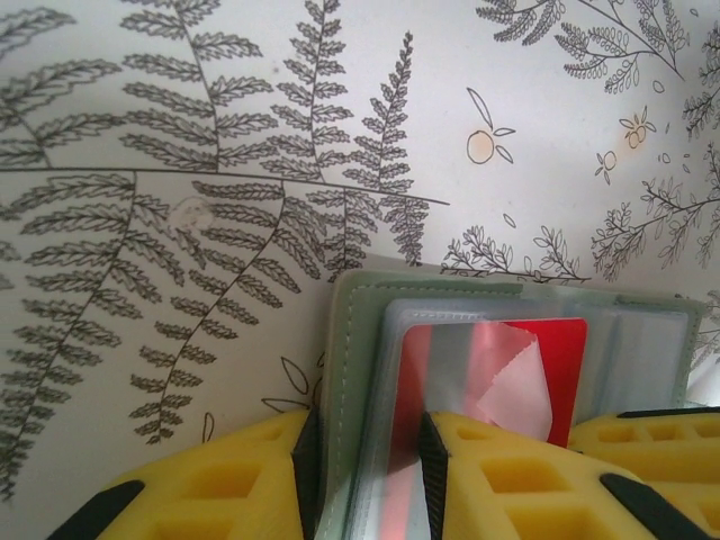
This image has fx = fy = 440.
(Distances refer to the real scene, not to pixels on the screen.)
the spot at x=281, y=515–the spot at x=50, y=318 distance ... 2 inches
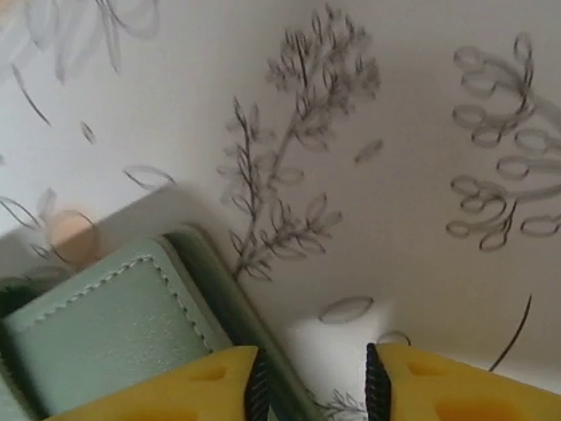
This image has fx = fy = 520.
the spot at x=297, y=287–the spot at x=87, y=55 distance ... 2 inches
